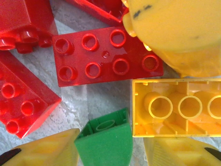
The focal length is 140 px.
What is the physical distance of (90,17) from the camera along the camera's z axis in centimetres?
9.6

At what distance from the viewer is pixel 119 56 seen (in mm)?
79

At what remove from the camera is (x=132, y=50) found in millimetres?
78

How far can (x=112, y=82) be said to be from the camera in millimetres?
99

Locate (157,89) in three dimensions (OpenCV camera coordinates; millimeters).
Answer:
(32, 4, 92)

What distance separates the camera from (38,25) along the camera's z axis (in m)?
0.08

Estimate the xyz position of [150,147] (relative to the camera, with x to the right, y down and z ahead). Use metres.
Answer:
(0.024, 0.038, 0.080)

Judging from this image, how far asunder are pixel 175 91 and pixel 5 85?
10.9 cm

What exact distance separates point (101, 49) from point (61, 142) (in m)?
0.06

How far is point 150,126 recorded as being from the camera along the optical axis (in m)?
0.09

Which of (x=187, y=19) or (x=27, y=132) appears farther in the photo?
(x=27, y=132)

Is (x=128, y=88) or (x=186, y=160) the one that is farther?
(x=128, y=88)

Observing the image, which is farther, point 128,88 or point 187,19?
point 128,88

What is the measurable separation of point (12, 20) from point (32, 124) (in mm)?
62

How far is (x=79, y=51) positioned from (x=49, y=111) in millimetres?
48

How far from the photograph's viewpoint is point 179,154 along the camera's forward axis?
0.06 metres

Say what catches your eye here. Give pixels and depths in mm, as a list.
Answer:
- small green brick (103,138): 74 mm
- red eight-stud brick (106,60): 80 mm
- upturned yellow brick (176,107): 79 mm

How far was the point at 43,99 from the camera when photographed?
87 millimetres
